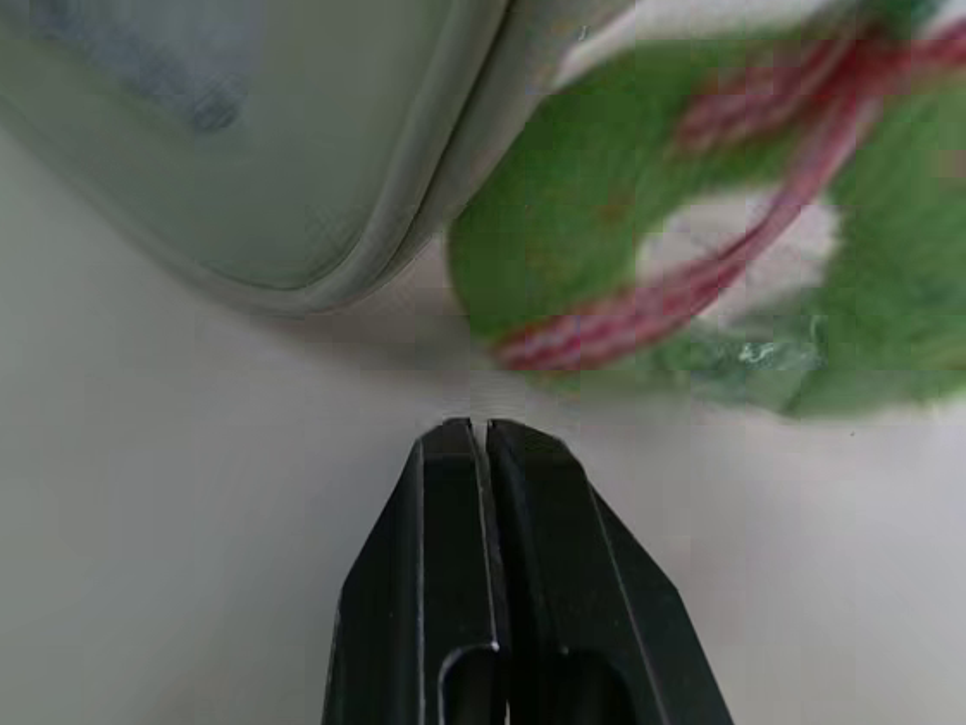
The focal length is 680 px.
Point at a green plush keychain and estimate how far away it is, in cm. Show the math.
Position in the image: (627, 319)
Edges: (707, 40), (707, 395)
Span in pixels = 395 − 40 = 355 px
Actual span ≈ 4.6 cm
Distance = focal length × actual span ÷ span in pixels = 680 × 4.6 ÷ 355 = 8.8 cm
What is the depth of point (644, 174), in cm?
8.3
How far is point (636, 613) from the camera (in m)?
0.06
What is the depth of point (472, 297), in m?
0.10
